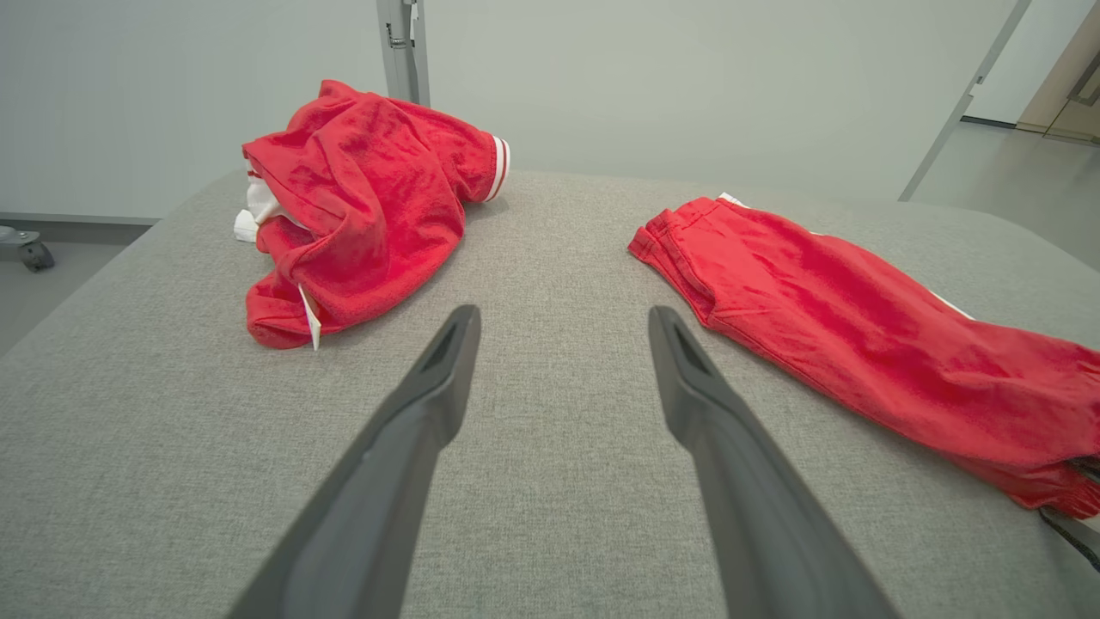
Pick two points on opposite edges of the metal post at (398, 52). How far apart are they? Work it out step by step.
Actual size: about 6.7 cm
Edges: (383, 54), (426, 51)
Size in pixels = sqrt((426 - 383)^2 + (54 - 51)^2) = 43 px
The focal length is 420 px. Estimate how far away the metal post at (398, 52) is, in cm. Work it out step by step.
Distance from the camera = focal length * actual size / size in pixels = 420 * 6.7 / 43 = 65.4 cm
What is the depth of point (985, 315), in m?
0.33
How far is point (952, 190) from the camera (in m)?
1.79
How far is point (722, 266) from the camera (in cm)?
29.1
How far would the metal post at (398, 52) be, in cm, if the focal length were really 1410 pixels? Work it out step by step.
Distance from the camera = focal length * actual size / size in pixels = 1410 * 6.7 / 43 = 219.7 cm
